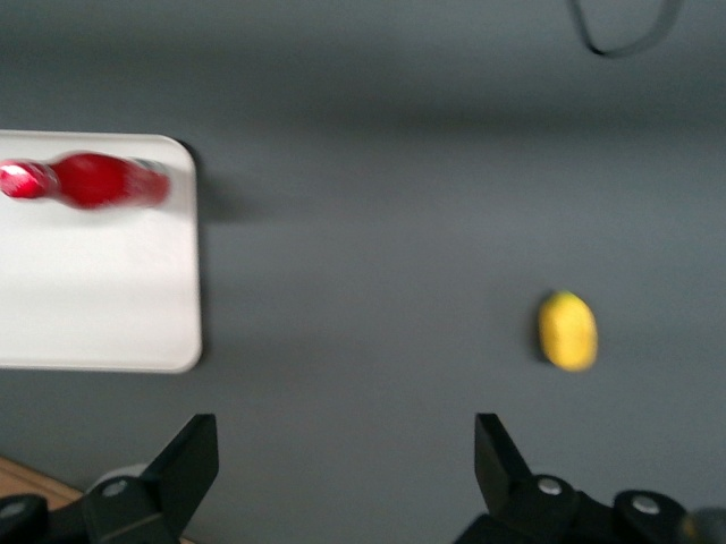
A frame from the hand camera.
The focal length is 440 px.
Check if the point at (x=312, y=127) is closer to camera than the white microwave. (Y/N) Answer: I don't see the white microwave anywhere in the frame.
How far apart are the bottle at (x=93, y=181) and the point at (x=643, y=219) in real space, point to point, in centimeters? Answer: The segment joining the bottle at (x=93, y=181) and the point at (x=643, y=219) has a length of 56.5 centimetres.
